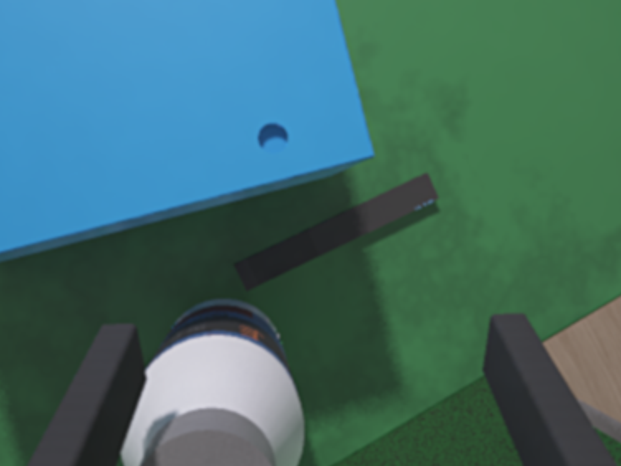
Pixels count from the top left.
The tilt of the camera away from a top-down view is 7°.
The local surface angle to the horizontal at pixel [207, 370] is 64°.
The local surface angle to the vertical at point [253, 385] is 26°.
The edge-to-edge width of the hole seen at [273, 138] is 0.8cm.
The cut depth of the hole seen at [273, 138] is 0.3cm.
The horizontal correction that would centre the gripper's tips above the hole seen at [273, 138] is 4.7cm.
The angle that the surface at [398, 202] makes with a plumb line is 90°.
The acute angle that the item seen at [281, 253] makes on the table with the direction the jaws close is 24°.
